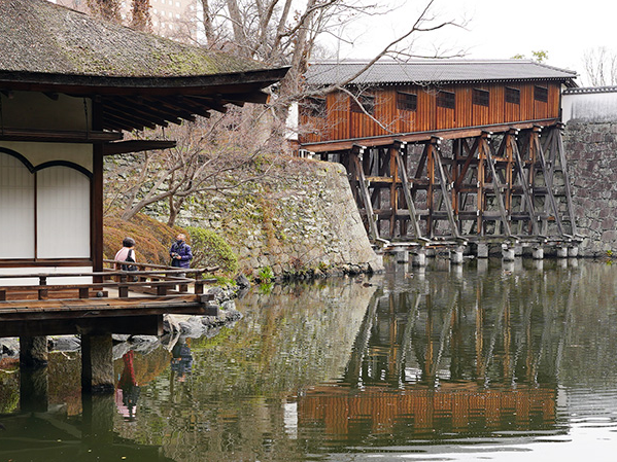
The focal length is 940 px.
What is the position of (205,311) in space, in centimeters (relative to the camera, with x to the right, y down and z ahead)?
(-107, 84, 970)

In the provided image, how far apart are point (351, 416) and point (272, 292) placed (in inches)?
518

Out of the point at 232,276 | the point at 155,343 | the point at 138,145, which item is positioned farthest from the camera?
the point at 232,276

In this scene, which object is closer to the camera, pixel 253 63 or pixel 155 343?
pixel 253 63

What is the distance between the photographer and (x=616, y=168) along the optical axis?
3773 centimetres

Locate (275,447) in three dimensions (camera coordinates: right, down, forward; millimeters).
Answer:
(-282, 1849, 7905)

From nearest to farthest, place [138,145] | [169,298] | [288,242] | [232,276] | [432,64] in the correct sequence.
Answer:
[169,298], [138,145], [232,276], [288,242], [432,64]

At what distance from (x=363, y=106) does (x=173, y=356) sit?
15.6 metres

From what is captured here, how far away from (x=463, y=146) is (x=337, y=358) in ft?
81.3

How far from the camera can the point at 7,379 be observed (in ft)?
36.2

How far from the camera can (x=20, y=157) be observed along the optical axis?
32.3 ft

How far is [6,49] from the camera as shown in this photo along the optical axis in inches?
357

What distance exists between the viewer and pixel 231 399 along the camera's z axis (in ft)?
32.2

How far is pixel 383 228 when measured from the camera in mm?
40689

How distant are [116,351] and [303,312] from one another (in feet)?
17.3

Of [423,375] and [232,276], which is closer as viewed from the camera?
[423,375]

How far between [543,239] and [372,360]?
24.9 meters

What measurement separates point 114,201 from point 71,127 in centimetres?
1069

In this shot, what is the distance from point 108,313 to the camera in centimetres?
915

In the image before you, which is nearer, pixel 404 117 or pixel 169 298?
pixel 169 298

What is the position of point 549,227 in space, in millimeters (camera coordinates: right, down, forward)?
(9800, -113, 38166)

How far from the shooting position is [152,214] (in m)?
23.0

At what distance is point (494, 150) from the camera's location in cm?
3833
